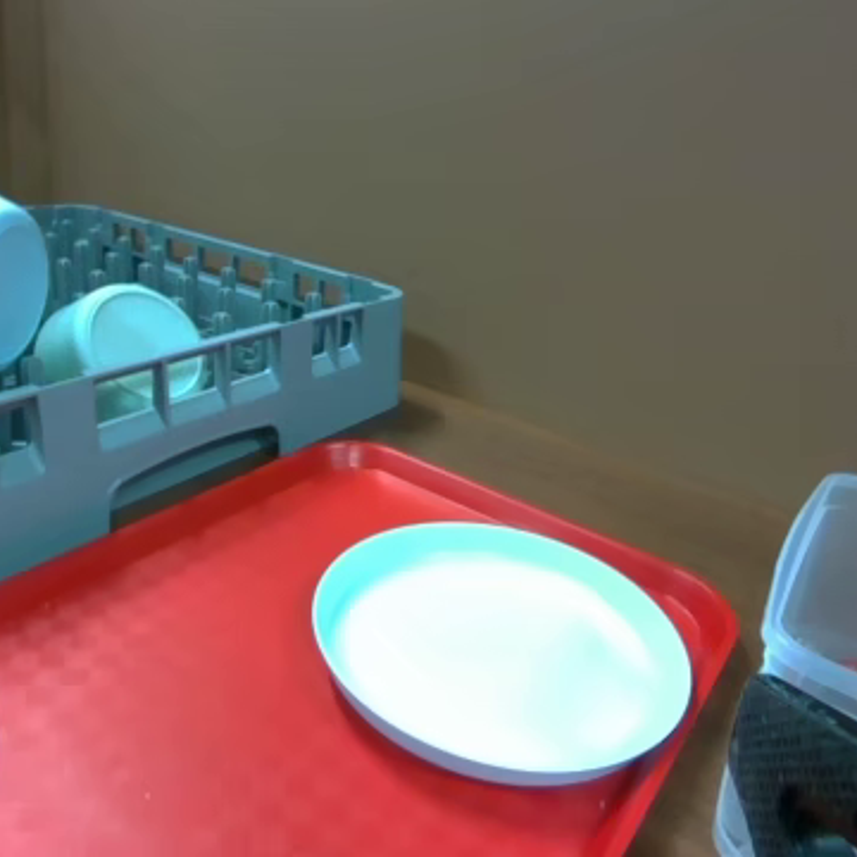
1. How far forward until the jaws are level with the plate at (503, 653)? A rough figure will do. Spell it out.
Twenty-four centimetres
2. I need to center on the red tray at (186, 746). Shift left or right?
Left
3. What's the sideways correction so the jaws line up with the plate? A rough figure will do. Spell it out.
Seven centimetres to the right
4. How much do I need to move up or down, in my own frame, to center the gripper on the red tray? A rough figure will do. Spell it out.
Eighteen centimetres down
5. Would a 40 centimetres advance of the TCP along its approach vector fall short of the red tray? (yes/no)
No
